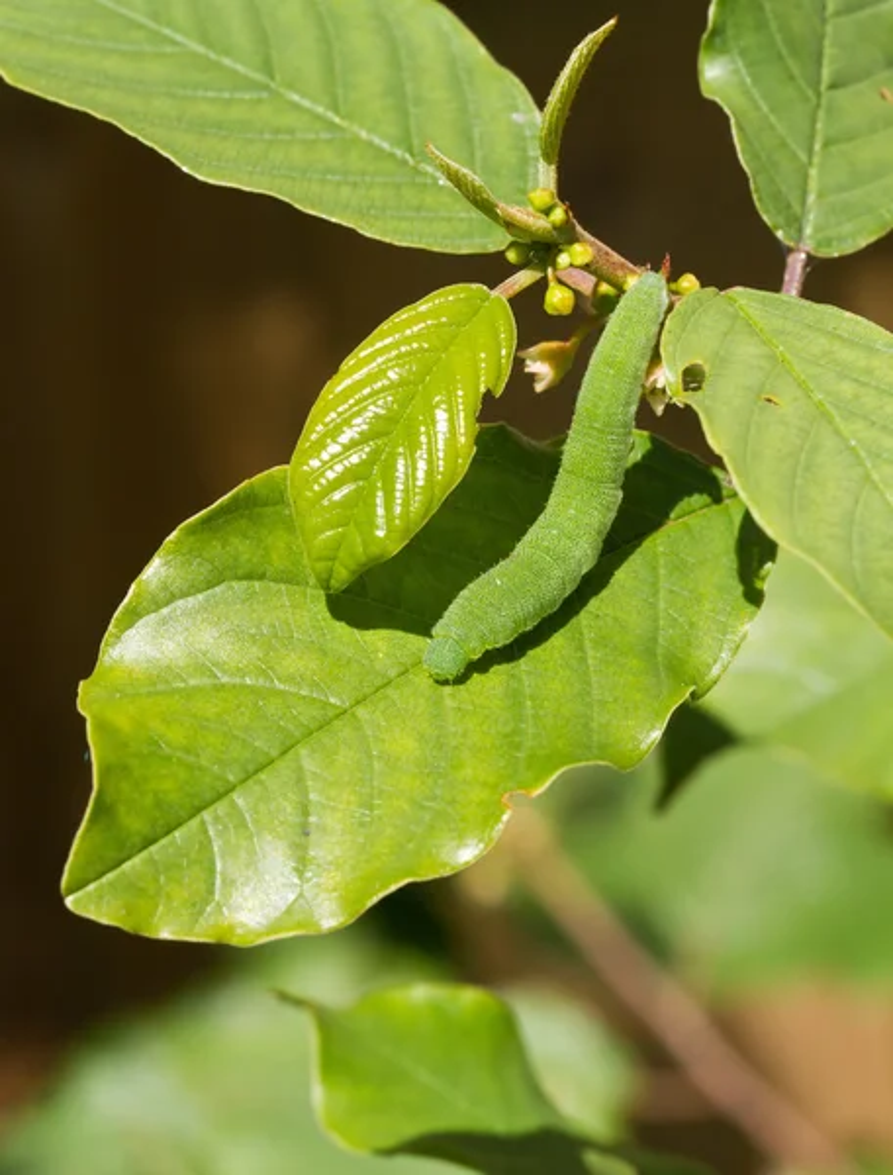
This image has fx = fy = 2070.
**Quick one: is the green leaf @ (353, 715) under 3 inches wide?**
Yes.

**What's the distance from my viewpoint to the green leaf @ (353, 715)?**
About 13.7 centimeters.

